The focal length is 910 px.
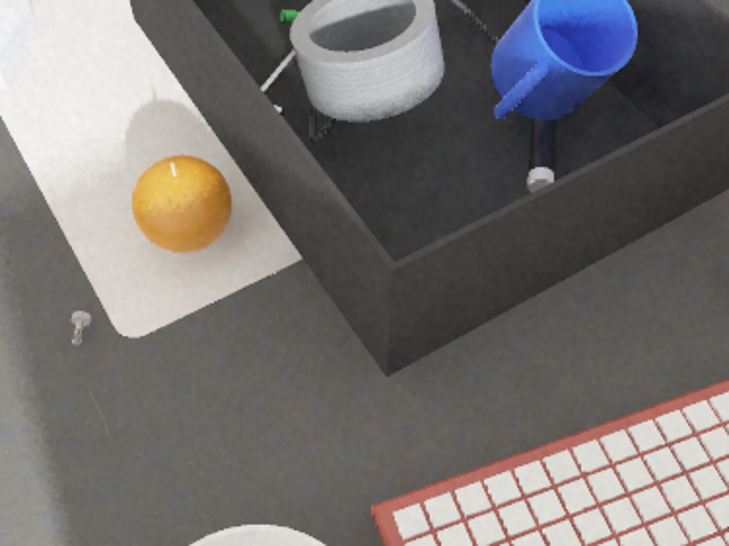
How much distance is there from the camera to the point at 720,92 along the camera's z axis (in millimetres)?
627

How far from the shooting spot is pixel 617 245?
630 millimetres

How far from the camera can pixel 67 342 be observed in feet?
1.947

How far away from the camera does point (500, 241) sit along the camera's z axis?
0.526 metres

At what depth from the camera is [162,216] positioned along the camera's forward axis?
0.589m

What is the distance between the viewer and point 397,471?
1.784 ft

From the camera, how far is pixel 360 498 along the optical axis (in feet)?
1.753

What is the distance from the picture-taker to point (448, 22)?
76.8 cm

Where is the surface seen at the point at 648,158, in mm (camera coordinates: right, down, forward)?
(174, -70, 552)

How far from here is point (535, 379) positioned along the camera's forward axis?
57.9cm

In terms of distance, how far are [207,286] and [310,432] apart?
0.130 meters

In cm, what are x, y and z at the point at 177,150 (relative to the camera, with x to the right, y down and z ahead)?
(-14.1, -9.2, 68.8)

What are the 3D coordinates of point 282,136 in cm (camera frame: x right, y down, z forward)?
(-4.9, -8.2, 54.6)
